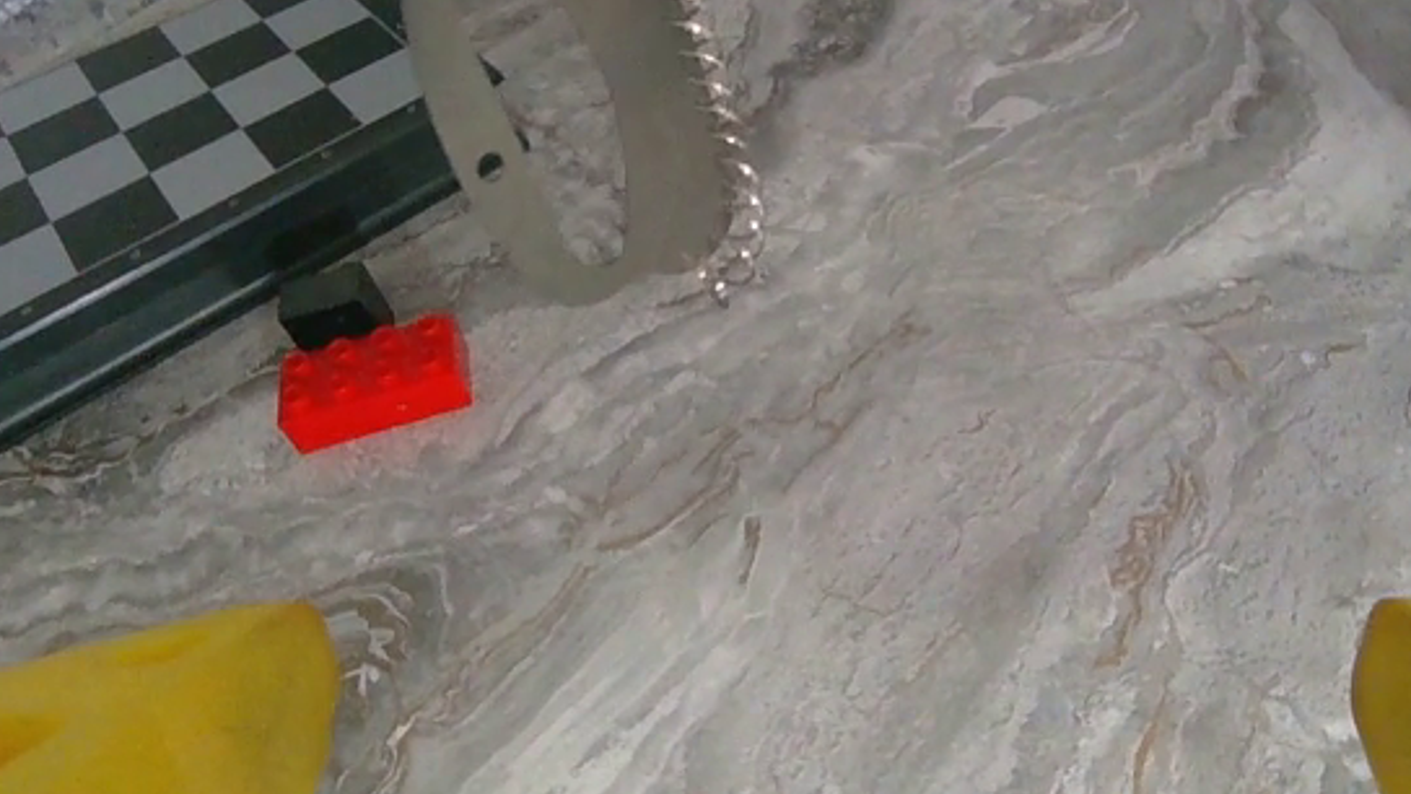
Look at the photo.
Q: Quick question, how long is the red block?
1. 4.4 inches
2. 2.5 inches
3. 1.4 inches
4. 7.8 inches
A: 2
Q: How wide do my fingers need to spread to hold the red block?
1. 0.6 inches
2. 1.3 inches
A: 2
Q: which one closer to camera, the red block or the chessboard?
1. the chessboard
2. the red block
A: 2
